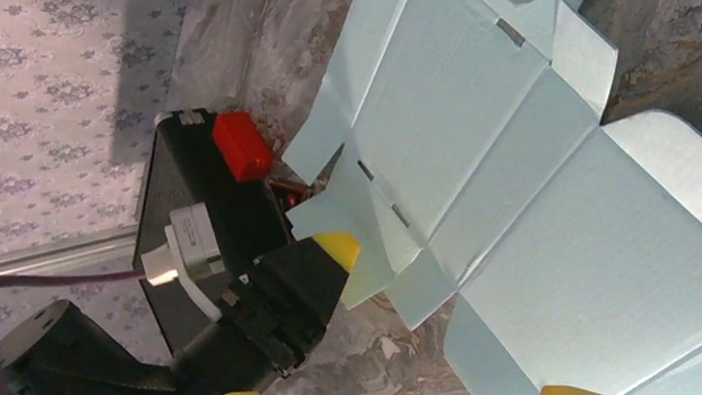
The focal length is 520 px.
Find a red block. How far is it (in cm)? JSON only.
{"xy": [246, 152], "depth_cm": 46.2}
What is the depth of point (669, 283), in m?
0.232
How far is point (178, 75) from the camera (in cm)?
59.8
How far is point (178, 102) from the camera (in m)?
0.613
